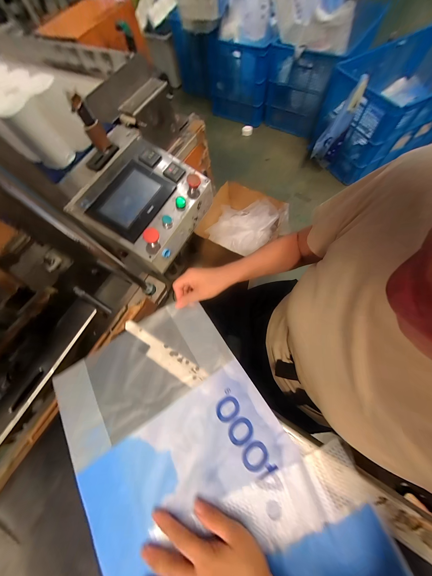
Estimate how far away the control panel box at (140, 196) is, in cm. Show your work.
Opposite edges: (100, 168), (190, 236)
Real size ≈ 33.8 cm
Size in pixels = √((190 − 100)² + (236 − 168)²) = 113 px
Focal length ≈ 180 px
Depth = focal length × real size ÷ size in pixels = 180 × 33.8 ÷ 113 = 53.8 cm
